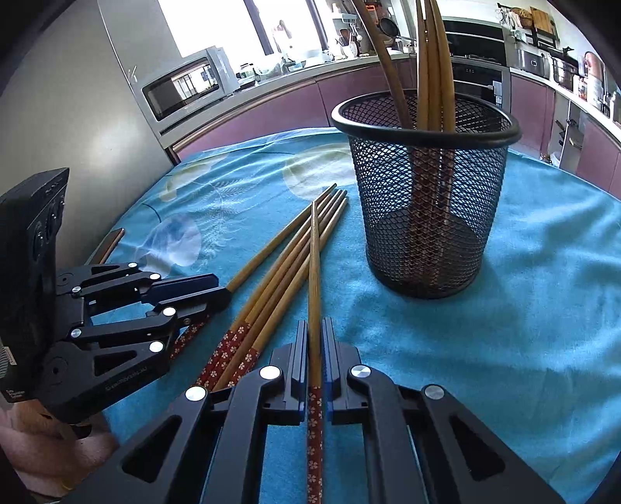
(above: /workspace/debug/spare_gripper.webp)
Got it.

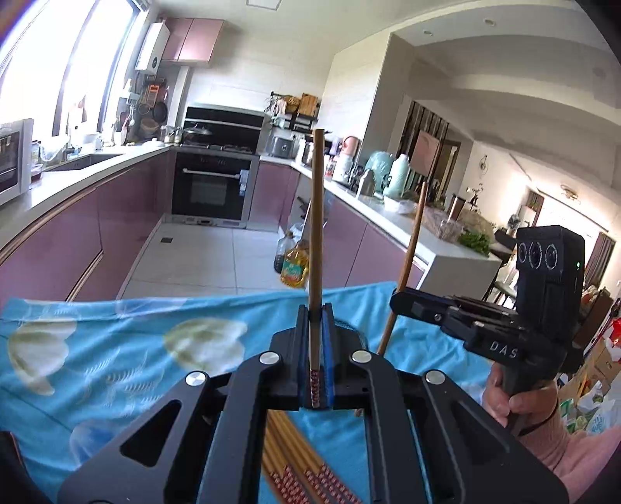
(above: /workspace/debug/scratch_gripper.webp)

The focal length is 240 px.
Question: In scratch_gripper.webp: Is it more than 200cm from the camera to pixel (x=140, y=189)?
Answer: no

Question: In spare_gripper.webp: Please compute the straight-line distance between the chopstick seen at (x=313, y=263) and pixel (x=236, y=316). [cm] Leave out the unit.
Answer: 6.6

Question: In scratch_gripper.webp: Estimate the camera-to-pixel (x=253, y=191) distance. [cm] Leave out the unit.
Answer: 231.2

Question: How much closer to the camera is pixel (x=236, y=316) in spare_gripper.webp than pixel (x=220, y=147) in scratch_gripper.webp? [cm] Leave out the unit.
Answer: 191.9

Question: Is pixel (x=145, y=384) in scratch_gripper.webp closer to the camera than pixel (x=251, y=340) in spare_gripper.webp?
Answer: no

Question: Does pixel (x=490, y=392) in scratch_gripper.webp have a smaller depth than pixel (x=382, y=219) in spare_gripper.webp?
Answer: no

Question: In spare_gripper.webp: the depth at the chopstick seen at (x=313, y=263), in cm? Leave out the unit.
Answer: 16.0

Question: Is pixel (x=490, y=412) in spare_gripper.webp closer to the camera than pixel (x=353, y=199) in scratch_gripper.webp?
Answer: yes

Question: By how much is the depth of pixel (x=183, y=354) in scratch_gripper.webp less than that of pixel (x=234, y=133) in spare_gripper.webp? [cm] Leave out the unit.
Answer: 41.5

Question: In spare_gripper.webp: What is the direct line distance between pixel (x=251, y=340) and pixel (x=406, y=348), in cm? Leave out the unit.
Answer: 9.0

